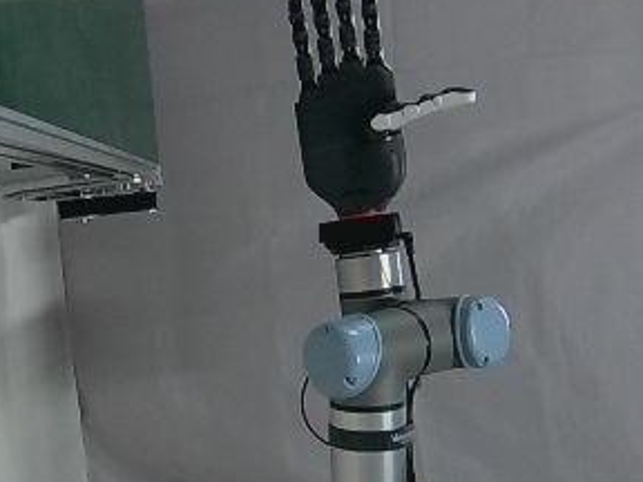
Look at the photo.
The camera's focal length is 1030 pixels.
Q1. Which is nearer to the camera, would you say: point <7, 351> or point <438, 166>?
A1. point <7, 351>

Q2. Give me the depth of point <231, 110>.
A2. approximately 1.45 meters

Q3. Find the real distance, not the image one, between point <41, 326> and point <438, 166>.
A3. approximately 0.59 meters

Q4. Say the depth of point <41, 326>.
A4. approximately 1.33 meters

Q5. What's the camera depth reading for point <222, 90>?
A5. approximately 1.45 meters

